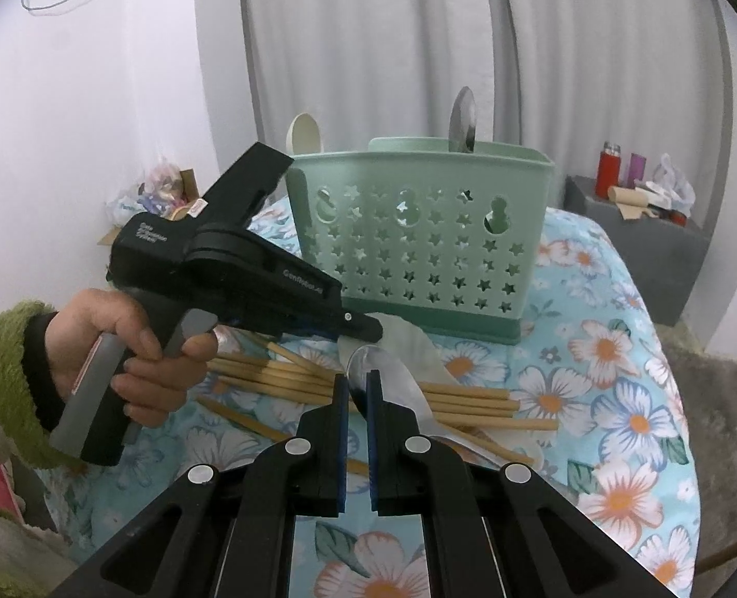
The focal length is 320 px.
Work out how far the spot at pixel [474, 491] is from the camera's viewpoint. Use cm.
Approx. 6.6 cm.

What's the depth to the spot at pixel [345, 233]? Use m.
Approx. 0.232 m.

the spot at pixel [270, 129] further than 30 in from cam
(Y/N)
Y.

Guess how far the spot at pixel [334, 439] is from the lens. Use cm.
Approx. 8.3 cm.

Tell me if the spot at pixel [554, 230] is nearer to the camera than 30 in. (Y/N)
Y.

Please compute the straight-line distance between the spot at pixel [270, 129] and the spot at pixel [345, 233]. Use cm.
Approx. 138.7 cm.

